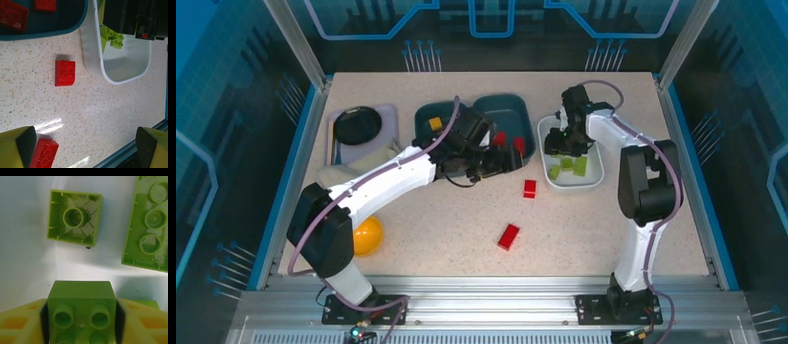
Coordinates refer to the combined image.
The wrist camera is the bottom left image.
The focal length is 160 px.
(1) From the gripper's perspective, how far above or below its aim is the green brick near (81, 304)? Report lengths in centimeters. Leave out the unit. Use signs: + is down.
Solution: -1.4
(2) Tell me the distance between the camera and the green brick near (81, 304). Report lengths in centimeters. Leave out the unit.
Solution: 7.6
